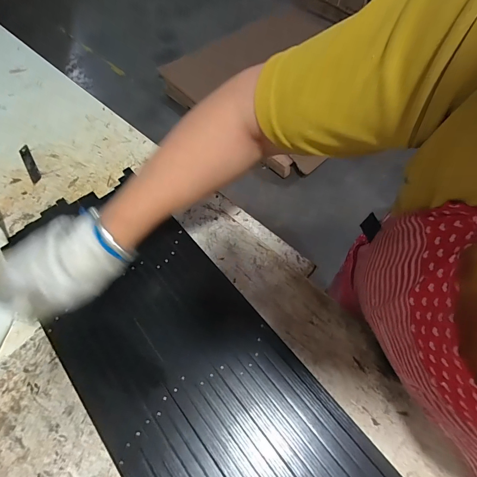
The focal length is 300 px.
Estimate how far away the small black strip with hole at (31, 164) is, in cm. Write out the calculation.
Opposite edges: (21, 147), (37, 182)
True span ≈ 6.9 cm
Apparent span = √((37 - 21)² + (182 - 147)²) = 38 px
Depth = focal length · true span / apparent span = 300 · 6.9 / 38 = 54.5 cm
